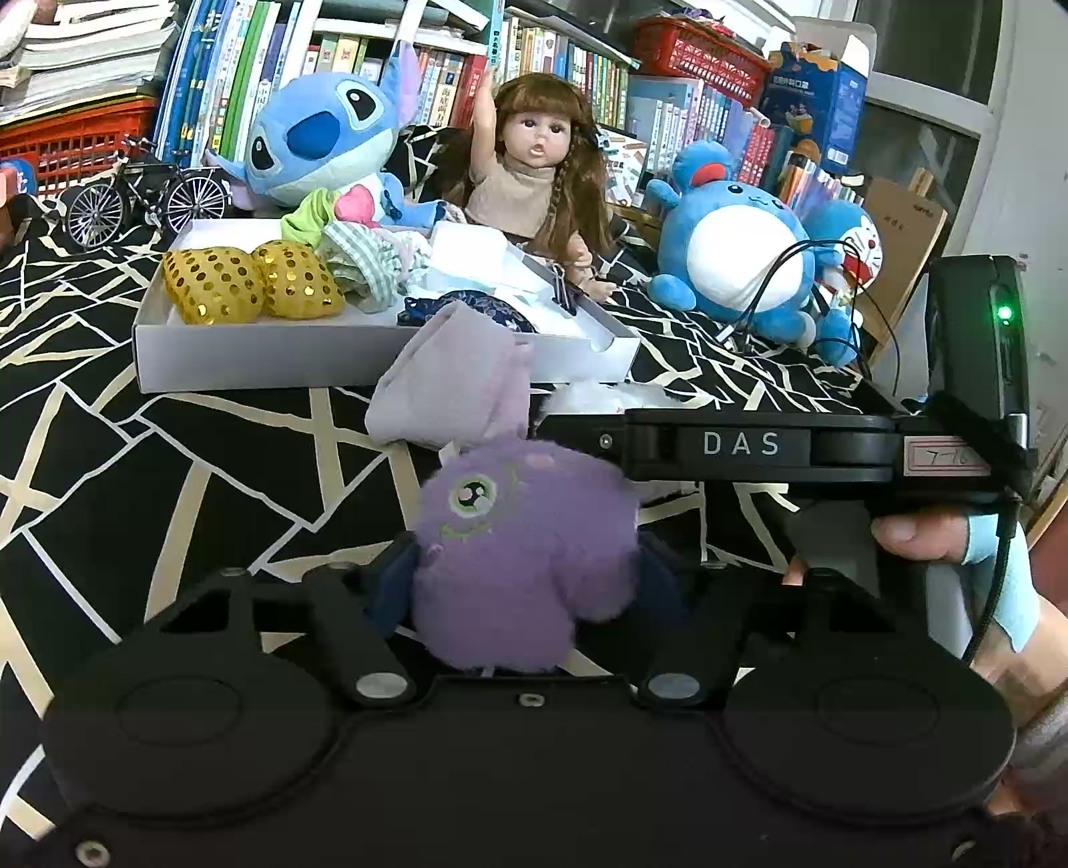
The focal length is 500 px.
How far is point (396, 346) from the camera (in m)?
0.245
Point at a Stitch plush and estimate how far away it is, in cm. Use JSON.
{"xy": [328, 131], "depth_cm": 34.4}
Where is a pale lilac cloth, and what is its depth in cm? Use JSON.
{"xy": [458, 384], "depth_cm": 19.9}
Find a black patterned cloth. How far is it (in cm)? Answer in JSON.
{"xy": [127, 493], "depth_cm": 14.3}
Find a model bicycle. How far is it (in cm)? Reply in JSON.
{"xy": [168, 197], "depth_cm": 35.4}
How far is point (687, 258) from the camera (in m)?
0.546
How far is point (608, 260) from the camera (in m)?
0.584
